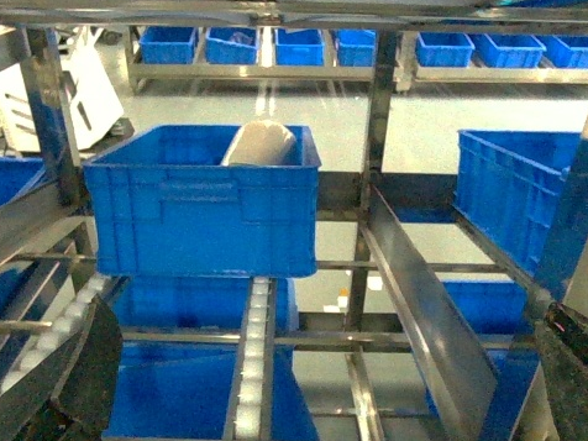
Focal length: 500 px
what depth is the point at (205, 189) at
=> About 65.3 centimeters
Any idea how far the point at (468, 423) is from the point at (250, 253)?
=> About 34.5 centimeters
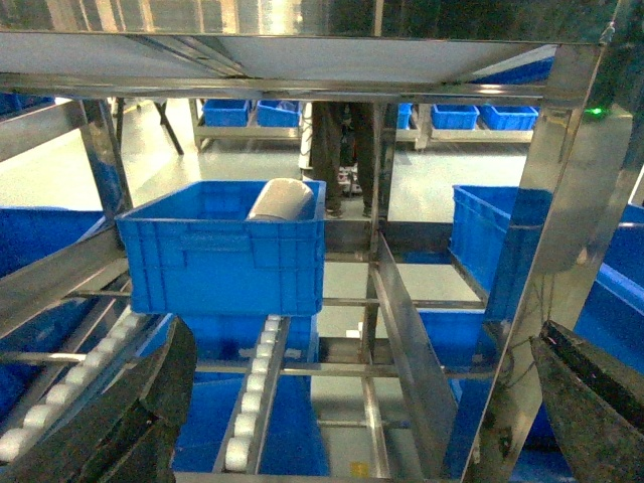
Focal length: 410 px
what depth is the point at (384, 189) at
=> About 97.5 centimeters
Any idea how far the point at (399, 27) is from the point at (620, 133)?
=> About 11.1 centimeters
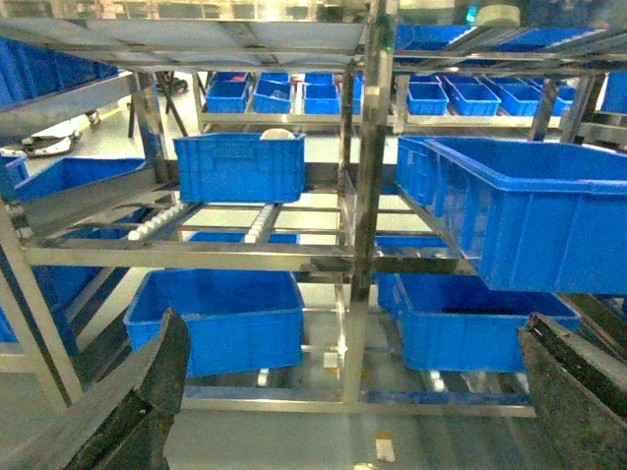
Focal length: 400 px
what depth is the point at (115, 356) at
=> About 110.1 centimeters
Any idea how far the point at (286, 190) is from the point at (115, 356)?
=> About 66.7 centimeters
